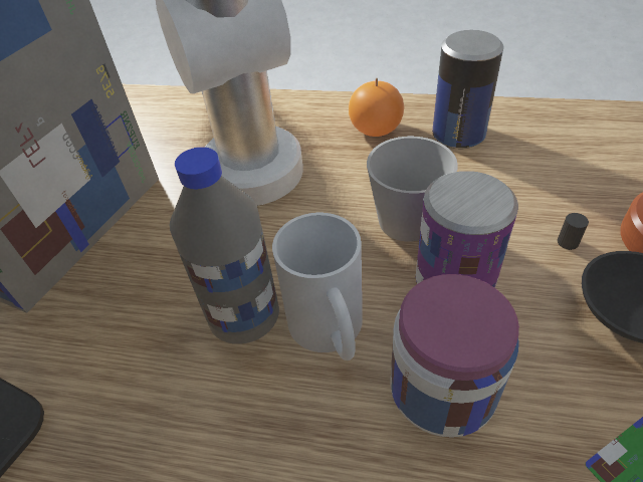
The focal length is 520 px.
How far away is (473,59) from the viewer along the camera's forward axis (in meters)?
0.542

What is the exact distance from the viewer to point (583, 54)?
85.97 inches

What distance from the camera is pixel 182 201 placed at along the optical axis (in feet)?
1.208

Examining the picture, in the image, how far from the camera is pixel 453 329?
0.341m

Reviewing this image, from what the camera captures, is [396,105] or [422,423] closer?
[422,423]

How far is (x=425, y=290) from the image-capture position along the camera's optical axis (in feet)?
1.196

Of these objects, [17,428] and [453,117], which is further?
[453,117]

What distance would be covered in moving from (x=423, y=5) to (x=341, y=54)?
626 mm

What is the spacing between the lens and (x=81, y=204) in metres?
0.529

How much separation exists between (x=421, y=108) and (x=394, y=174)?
192 millimetres

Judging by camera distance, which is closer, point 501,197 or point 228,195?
point 228,195

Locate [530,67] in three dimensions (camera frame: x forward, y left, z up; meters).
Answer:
(2.141, -0.870, 0.720)

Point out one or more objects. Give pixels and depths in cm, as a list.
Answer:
- cup (405, 174): 54.9 cm
- mug (314, 294): 39.0 cm
- can (465, 226): 39.3 cm
- jar (452, 353): 32.9 cm

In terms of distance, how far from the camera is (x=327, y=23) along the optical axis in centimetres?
254.7

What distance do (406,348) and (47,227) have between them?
0.365 metres

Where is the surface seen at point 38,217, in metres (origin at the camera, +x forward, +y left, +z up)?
(0.485, 0.266, 0.022)

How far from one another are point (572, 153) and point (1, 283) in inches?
24.49

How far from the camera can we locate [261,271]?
0.418 meters
